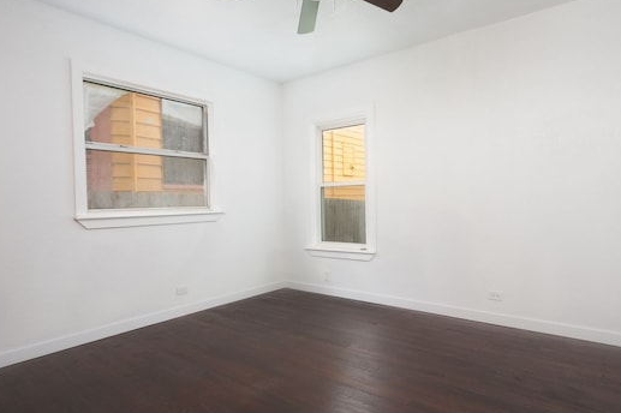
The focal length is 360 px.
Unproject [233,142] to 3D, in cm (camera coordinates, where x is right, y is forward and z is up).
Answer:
(-90, 427, 76)

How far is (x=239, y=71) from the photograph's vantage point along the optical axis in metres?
4.32

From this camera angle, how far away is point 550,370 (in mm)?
2275

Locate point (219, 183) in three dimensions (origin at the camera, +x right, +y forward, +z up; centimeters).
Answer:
(-102, 411, 27)

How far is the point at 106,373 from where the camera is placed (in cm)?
252

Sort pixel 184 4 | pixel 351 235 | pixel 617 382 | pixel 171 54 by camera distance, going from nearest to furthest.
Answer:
pixel 617 382, pixel 184 4, pixel 171 54, pixel 351 235

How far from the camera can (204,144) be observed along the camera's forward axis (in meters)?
4.06

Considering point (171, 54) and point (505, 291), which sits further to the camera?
point (171, 54)

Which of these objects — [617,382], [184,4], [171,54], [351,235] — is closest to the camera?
[617,382]

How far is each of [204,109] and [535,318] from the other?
3.88 meters

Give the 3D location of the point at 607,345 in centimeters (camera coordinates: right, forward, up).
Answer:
(229, 260, -107)

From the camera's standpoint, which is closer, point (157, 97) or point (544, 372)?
point (544, 372)

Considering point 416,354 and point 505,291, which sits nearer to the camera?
point 416,354

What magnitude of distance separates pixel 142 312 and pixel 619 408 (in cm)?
363

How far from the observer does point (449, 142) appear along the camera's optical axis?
341cm

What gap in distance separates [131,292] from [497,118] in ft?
12.1

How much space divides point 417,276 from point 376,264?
0.49m

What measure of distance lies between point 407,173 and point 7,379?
11.8 feet

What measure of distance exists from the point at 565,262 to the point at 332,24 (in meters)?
2.82

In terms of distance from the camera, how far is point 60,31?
117 inches

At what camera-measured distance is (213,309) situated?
3.94 m

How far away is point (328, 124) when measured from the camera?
4.44m

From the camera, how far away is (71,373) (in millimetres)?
2543
